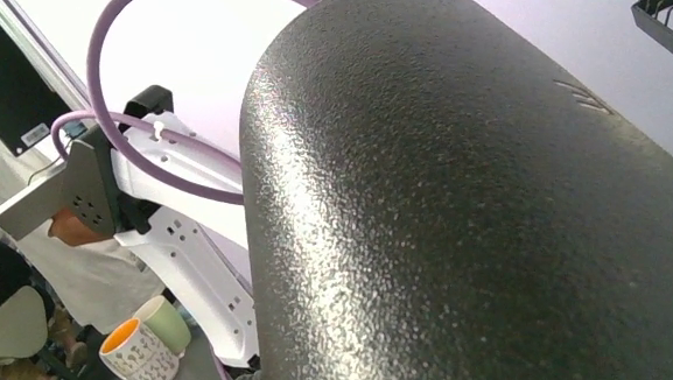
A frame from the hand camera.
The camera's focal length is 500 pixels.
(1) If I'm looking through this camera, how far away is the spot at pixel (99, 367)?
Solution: Around 290.3 cm
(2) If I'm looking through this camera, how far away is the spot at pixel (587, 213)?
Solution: Around 6.7 cm
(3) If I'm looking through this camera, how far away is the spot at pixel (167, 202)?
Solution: Around 38.8 cm
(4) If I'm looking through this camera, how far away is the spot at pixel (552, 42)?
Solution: Around 61.7 cm
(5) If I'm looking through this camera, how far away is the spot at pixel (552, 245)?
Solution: Around 6.4 cm
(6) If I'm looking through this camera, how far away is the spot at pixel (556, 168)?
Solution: Around 7.4 cm
